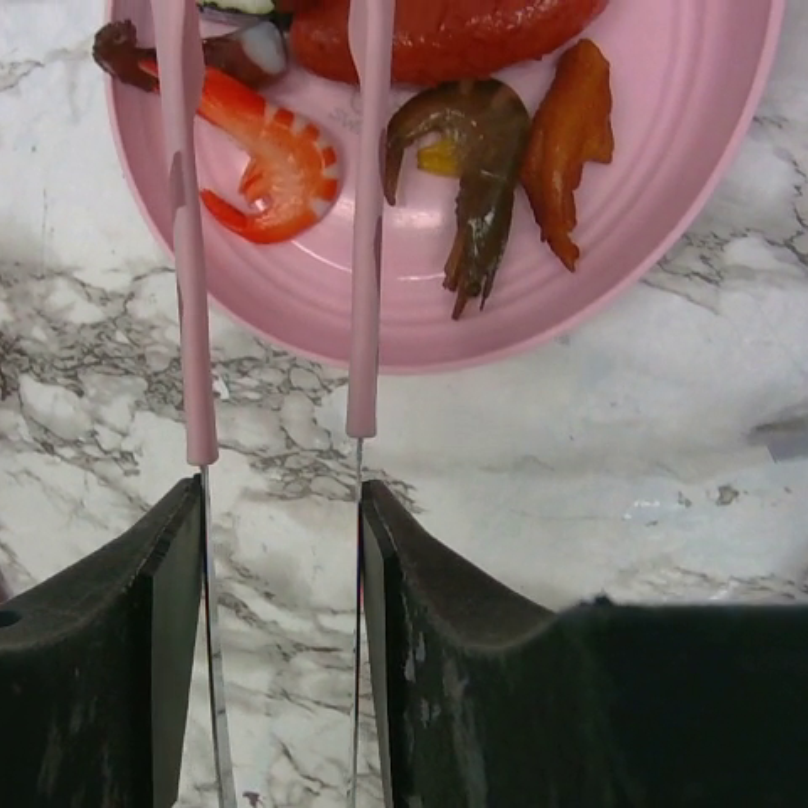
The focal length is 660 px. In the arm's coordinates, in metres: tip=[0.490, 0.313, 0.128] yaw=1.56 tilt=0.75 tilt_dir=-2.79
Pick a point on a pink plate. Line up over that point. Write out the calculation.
Pink plate: pixel (689, 59)
Where the gripper would land: (388, 413)
Gap right in the picture ≈ 0.091 m
Gap up in the picture ≈ 0.109 m
Picture right, in the arm's axes = (cos(yaw), sin(yaw)) = (cos(1.56), sin(1.56)) = (0.011, 1.000)
Picture up, in the arm's axes = (-sin(yaw), cos(yaw)) = (-1.000, 0.011)
Move = gap right * picture right + gap up * picture up = 0.091 * (0.011, 1.000) + 0.109 * (-1.000, 0.011) = (-0.108, 0.092) m
New position = tip + move = (0.490, 0.313) + (-0.108, 0.092) = (0.382, 0.405) m
Distance to move = sqrt((-0.108)^2 + 0.092^2) = 0.142 m
Lined up before the move (within 0.02 m)? 0.142 >= 0.02, so no
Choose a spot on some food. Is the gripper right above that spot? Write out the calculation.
Food: pixel (573, 118)
Where the gripper would land: (388, 413)
Gap right in the picture ≈ 0.060 m
Gap up in the picture ≈ 0.094 m
Picture right, in the arm's axes = (cos(yaw), sin(yaw)) = (cos(1.56), sin(1.56)) = (0.011, 1.000)
Picture up, in the arm's axes = (-sin(yaw), cos(yaw)) = (-1.000, 0.011)
Move = gap right * picture right + gap up * picture up = 0.060 * (0.011, 1.000) + 0.094 * (-1.000, 0.011) = (-0.093, 0.061) m
New position = tip + move = (0.490, 0.313) + (-0.093, 0.061) = (0.397, 0.374) m
Distance to move = sqrt((-0.093)^2 + 0.061^2) = 0.111 m
Lined up (within 0.02 m)? 0.111 >= 0.02, so no
